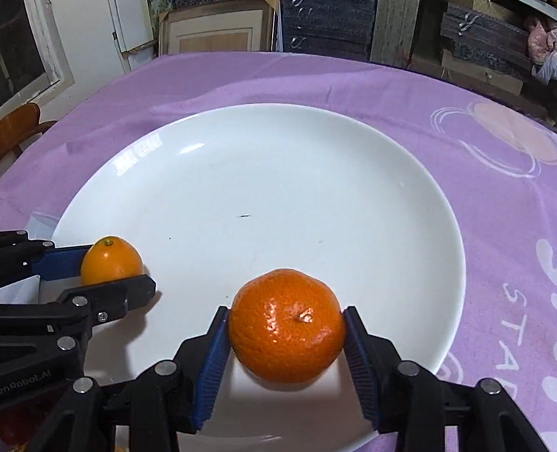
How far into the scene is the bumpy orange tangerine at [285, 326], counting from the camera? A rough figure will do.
10 centimetres
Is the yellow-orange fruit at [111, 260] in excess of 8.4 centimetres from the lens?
yes
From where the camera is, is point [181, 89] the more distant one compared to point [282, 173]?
yes
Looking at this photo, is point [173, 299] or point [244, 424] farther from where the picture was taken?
point [173, 299]
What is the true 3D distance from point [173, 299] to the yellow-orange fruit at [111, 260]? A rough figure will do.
4 centimetres
